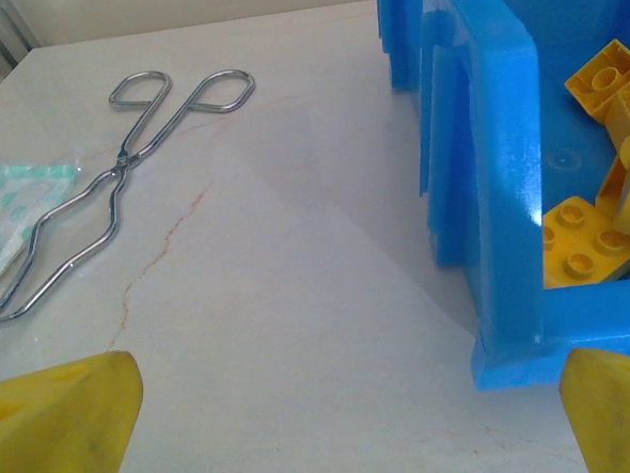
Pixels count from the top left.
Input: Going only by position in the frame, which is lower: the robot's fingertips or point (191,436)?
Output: point (191,436)
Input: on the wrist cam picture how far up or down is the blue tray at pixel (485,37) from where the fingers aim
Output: up by 68 millimetres
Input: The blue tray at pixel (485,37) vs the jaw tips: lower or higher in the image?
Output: higher
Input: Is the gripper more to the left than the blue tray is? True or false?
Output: true
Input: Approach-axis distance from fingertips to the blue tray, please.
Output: around 24 millimetres
